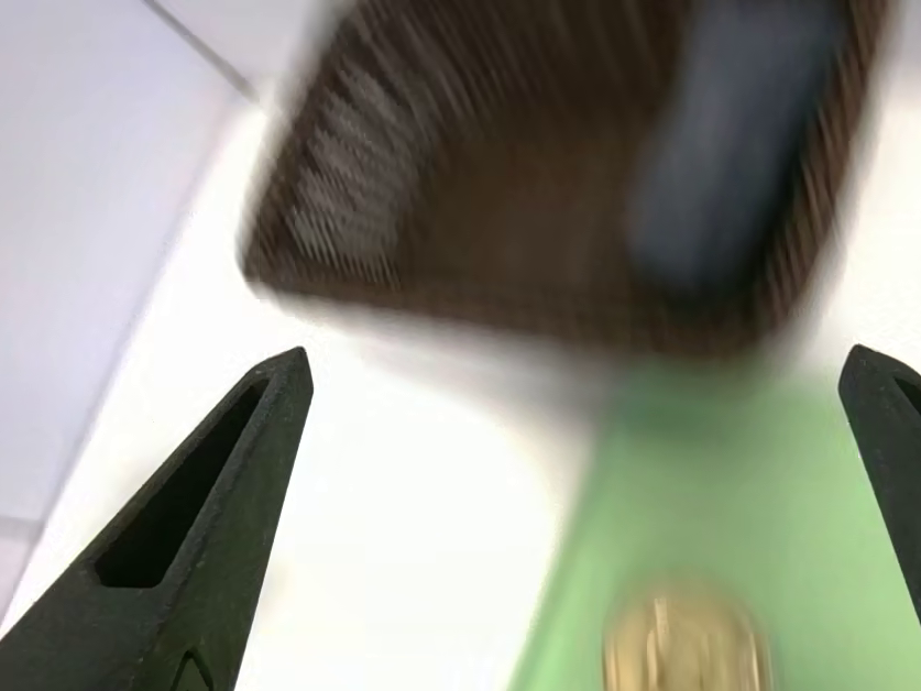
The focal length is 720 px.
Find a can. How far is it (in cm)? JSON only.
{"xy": [687, 671], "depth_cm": 27.2}
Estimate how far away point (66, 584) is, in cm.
7.2
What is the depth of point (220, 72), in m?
0.597
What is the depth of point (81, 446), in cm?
56.1
